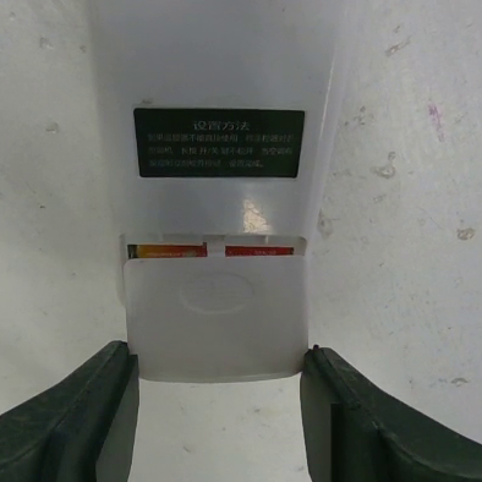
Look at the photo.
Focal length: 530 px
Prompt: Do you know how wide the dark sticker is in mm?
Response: ~15 mm

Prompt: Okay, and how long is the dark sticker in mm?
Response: ~36 mm

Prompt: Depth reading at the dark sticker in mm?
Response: ~117 mm

